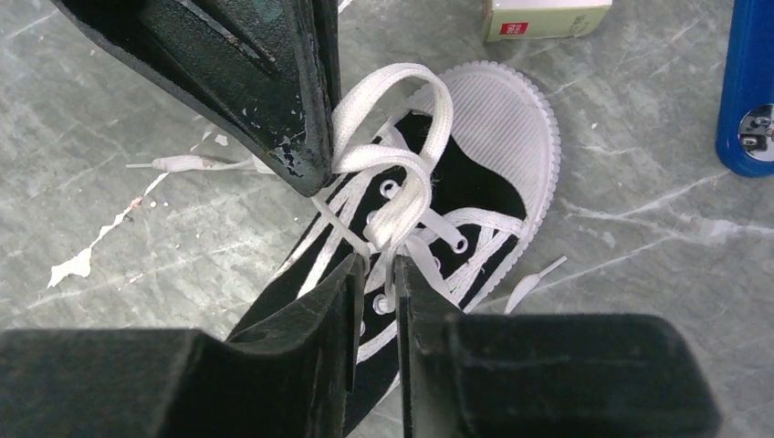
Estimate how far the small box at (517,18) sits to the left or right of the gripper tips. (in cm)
6.5 centimetres right.
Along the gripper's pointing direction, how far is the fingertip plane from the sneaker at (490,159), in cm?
5.6 centimetres.
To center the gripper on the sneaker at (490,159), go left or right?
Right.
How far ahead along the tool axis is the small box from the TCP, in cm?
11.7 centimetres.
